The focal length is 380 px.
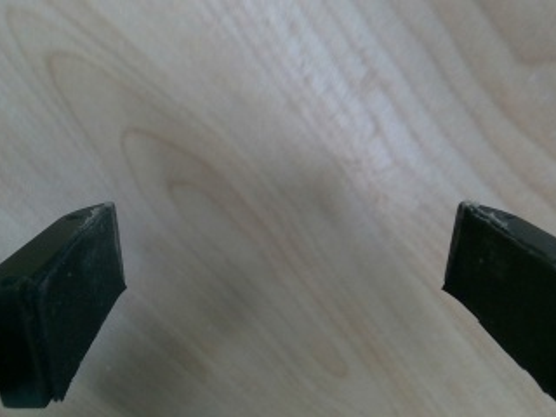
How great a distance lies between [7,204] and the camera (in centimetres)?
11.3

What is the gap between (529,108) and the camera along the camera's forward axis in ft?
0.430

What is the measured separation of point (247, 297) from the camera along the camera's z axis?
0.134 metres

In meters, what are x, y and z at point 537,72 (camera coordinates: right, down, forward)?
(0.086, -0.045, 0.128)

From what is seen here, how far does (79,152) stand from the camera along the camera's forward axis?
0.113 metres

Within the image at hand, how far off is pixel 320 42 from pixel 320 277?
78 millimetres

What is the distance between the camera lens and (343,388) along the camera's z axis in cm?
15.0

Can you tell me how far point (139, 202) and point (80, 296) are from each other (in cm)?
5.3

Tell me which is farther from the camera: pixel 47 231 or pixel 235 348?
pixel 235 348

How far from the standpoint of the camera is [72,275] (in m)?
0.066

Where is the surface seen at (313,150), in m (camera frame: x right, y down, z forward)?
(0.011, -0.019, 0.124)

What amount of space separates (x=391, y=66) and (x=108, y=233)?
97mm

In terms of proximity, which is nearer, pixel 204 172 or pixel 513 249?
pixel 513 249

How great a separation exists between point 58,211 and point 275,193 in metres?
0.070

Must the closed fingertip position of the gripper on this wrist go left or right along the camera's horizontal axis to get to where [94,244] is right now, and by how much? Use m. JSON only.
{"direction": "left", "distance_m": 0.042}

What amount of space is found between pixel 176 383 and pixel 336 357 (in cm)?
6.1

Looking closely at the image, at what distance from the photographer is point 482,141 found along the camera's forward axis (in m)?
0.132

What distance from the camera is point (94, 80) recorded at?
4.26 inches

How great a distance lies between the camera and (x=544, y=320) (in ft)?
0.223

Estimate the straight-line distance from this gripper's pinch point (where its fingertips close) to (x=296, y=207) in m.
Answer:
0.018

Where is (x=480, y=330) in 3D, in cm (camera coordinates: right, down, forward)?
(8.1, 4.9, 15.3)

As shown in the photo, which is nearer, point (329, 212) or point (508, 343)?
point (508, 343)

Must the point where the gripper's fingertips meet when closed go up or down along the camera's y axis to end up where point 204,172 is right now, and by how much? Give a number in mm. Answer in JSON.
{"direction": "up", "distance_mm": 20}

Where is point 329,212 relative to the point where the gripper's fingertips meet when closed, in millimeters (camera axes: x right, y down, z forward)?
(13, -7, 18)

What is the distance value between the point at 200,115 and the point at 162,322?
0.073 metres
